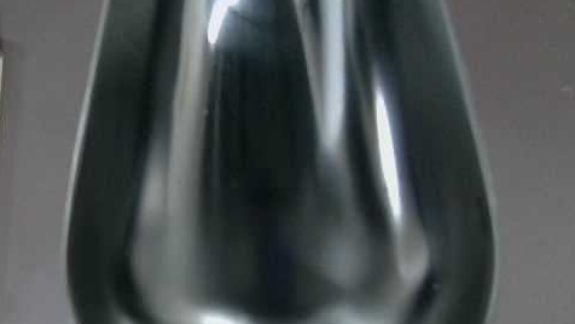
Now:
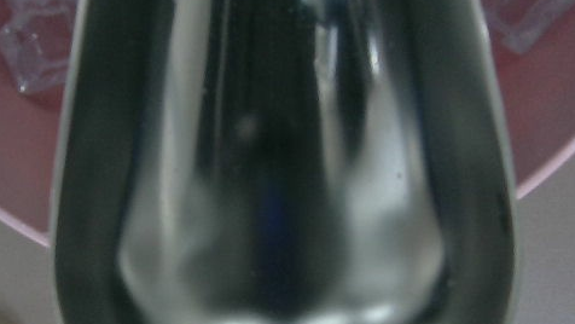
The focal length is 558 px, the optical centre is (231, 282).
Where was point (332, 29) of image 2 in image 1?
out of view
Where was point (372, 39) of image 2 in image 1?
out of view
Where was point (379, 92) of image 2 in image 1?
out of view
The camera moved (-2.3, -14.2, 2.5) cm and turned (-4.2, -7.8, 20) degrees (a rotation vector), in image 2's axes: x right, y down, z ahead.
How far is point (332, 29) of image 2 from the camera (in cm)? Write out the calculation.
Match in image 1: out of view, so can't triangulate
Estimated depth ≈ 12.6 cm
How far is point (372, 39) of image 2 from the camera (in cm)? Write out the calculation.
Match in image 1: out of view, so can't triangulate
Estimated depth ≈ 12.5 cm
